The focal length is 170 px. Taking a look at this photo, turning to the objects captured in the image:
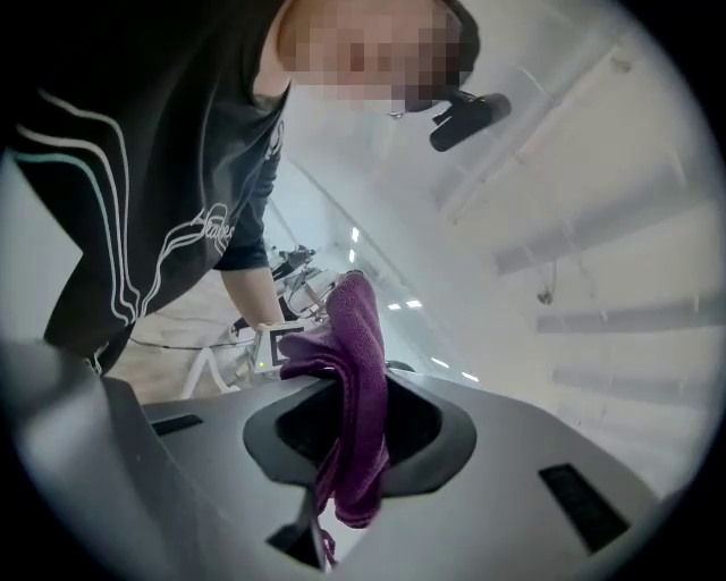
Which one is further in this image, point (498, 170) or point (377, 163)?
point (377, 163)

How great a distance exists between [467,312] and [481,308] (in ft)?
1.02

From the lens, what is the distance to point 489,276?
269.3 centimetres

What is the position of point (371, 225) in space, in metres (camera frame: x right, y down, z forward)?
(0.128, -0.967, 2.614)

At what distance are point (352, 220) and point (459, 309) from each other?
7.472ft

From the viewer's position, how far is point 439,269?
2635 mm

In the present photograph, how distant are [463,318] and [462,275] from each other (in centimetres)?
72.4

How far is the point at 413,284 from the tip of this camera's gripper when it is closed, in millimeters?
2577

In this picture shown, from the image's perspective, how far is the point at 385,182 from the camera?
9.042 feet

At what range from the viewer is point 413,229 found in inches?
105.19

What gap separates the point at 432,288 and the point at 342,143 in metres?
3.26

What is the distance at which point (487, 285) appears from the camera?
2.67 meters

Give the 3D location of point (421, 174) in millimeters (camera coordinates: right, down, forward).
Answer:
(955, -1848, 2446)

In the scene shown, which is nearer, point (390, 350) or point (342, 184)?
point (342, 184)

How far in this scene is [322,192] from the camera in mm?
2698

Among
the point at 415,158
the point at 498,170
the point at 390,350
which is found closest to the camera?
the point at 498,170

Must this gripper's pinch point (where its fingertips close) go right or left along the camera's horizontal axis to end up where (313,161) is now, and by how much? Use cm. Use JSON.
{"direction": "left", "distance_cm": 91.0}

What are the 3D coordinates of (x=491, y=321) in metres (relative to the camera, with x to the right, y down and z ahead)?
(2.304, 0.636, 2.623)

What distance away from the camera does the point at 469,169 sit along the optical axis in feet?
5.87

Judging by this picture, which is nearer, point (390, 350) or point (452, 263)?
point (452, 263)

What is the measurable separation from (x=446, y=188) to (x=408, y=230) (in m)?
0.90

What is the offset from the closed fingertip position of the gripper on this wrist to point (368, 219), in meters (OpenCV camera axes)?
(0.082, -1.118, 2.514)

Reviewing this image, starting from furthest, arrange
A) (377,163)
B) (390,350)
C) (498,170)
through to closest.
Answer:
(390,350) → (377,163) → (498,170)

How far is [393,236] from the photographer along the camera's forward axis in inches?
103.34

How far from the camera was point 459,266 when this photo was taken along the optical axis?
2.67 meters

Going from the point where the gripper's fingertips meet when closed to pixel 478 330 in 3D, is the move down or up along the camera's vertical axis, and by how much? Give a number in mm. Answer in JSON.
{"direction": "down", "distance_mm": 715}

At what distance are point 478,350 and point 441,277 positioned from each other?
1.45 m
